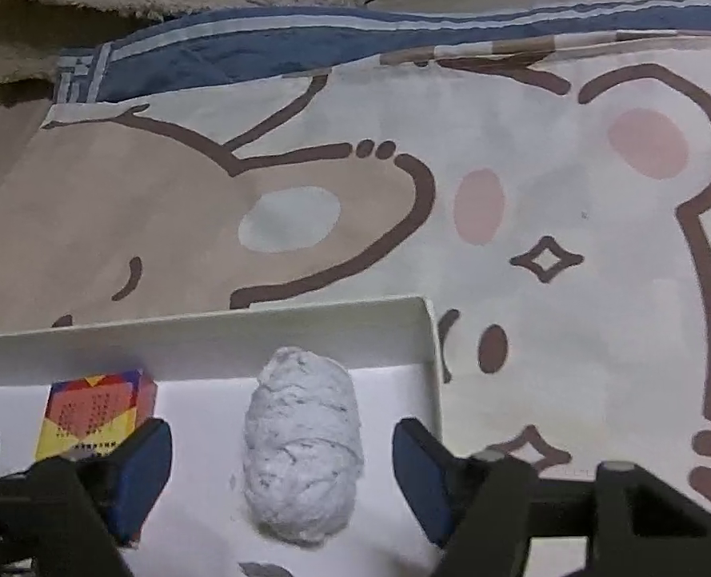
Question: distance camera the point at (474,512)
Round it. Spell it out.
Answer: three inches

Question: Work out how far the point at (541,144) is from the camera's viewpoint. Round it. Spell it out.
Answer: thirteen inches

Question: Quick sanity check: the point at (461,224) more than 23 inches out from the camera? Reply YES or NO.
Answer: NO

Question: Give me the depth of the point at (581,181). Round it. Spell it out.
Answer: twelve inches

